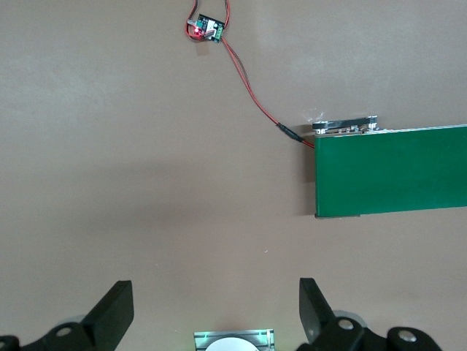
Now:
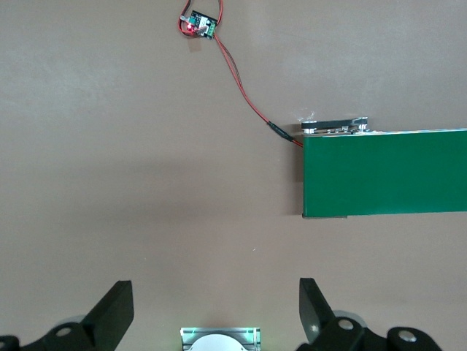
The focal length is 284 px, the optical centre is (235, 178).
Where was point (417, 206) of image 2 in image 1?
[430, 202]
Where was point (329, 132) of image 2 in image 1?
[340, 132]
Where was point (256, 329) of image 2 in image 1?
[269, 331]
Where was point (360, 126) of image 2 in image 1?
[370, 125]
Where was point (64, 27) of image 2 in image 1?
[70, 34]
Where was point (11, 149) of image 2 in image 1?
[18, 159]
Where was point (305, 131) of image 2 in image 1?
[316, 131]
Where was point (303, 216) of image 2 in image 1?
[316, 216]
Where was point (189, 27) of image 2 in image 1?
[196, 31]
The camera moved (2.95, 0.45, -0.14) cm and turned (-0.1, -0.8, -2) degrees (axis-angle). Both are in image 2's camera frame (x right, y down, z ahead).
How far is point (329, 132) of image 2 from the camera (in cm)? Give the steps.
In image 1: (340, 132)
Lens distortion: small
Without the rotation = (340, 132) rotated by (0.1, 0.8, 2) degrees = (346, 135)
Shift in x = 346 - 329 = 17 px
Pixels from centre = 346 - 235 = 111 px
Depth = (focal length × move right - pixels from centre × move ahead) / shift = (284 × 2.95 - 111 × (-0.14)) / 17 = (837.8 - (-15.54)) / 17 = 853.34 / 17 = 50.2 cm
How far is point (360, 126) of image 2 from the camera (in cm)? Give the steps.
In image 1: (370, 125)
Lens distortion: small
Without the rotation = (370, 125) rotated by (0.1, 0.8, 2) degrees = (377, 129)
Shift in x = 377 - 360 = 17 px
Pixels from centre = 377 - 235 = 142 px
Depth = (focal length × move right - pixels from centre × move ahead) / shift = (284 × 2.95 - 142 × (-0.14)) / 17 = (837.8 - (-19.88)) / 17 = 857.68 / 17 = 50.5 cm
